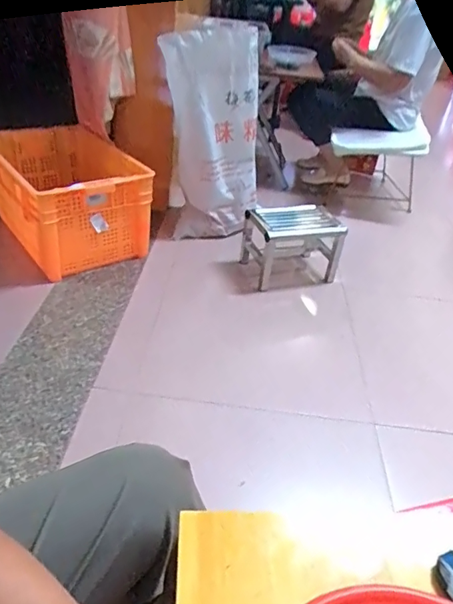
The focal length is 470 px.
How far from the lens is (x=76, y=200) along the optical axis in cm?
145.2

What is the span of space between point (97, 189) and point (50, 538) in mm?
1228

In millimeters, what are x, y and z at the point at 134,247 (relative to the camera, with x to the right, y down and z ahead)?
(-344, -204, 1747)

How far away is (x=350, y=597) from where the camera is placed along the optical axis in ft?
1.09

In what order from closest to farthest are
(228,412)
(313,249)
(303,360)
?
(228,412)
(303,360)
(313,249)

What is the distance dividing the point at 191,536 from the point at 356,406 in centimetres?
110.4

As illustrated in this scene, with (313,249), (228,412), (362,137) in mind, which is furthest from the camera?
(362,137)

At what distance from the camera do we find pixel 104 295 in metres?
1.49

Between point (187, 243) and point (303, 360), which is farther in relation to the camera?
point (187, 243)

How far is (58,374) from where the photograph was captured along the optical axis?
1.19 m

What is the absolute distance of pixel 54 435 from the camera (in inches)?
40.46

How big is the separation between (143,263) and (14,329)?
472mm

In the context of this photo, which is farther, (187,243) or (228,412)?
(187,243)

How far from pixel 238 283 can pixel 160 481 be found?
1.26 m

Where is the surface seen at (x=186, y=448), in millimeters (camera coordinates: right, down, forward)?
(-91, 331, 1054)

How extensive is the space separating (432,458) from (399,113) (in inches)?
60.47

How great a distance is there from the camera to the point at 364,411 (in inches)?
55.58

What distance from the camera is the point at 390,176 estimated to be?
104.88 inches

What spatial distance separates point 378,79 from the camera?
207.9 cm

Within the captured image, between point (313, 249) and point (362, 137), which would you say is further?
point (362, 137)

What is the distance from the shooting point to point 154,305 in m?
1.41

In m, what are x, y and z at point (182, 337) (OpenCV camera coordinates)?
(-0.123, 0.097, 1.291)

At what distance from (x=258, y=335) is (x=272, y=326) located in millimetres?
61
